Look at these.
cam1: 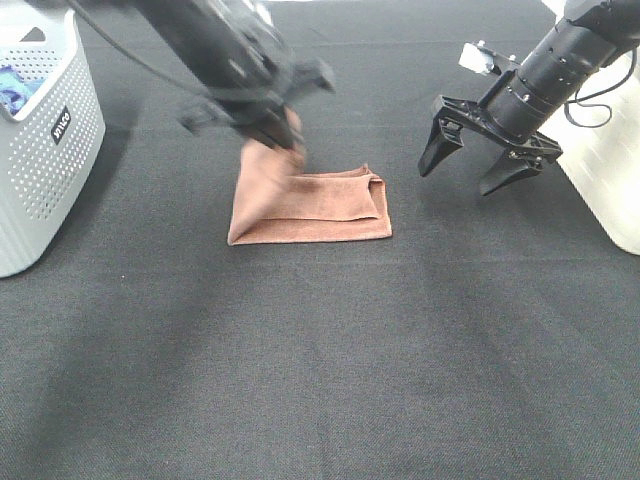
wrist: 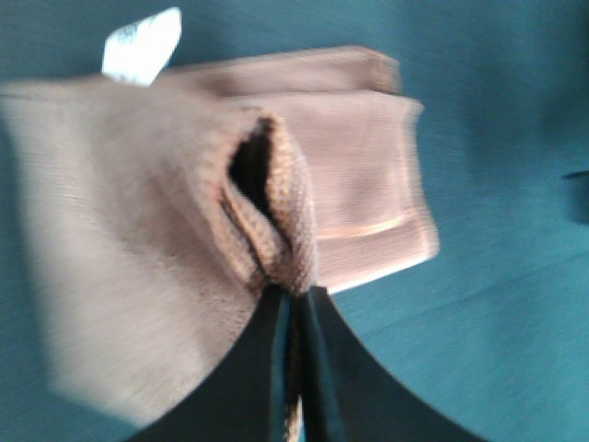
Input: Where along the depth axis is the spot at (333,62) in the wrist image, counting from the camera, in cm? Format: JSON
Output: {"answer_cm": 25.2}
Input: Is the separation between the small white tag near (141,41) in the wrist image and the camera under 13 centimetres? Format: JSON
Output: {"answer": false}
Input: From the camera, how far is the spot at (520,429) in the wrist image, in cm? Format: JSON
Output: {"answer_cm": 31.9}
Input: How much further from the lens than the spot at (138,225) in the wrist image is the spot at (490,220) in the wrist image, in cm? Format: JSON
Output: {"answer_cm": 10.0}
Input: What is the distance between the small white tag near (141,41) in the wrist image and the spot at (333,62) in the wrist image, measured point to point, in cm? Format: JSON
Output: {"answer_cm": 10.1}
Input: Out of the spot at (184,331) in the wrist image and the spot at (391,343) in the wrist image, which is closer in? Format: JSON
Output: {"answer": "spot at (184,331) in the wrist image"}
